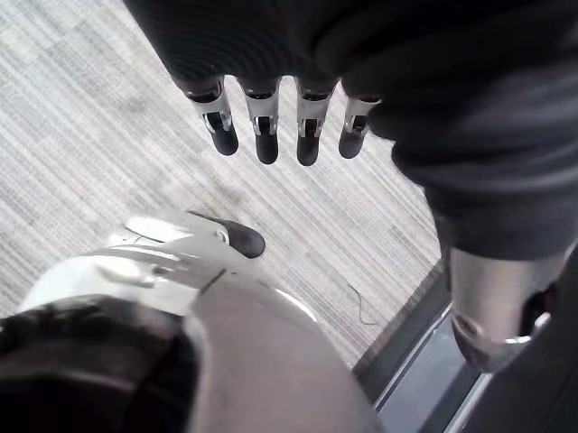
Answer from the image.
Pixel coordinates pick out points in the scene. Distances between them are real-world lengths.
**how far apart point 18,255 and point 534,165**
69.3 cm

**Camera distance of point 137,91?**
54.6 cm

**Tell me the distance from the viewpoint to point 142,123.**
54.4 cm

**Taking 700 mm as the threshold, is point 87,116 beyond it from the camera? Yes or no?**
no

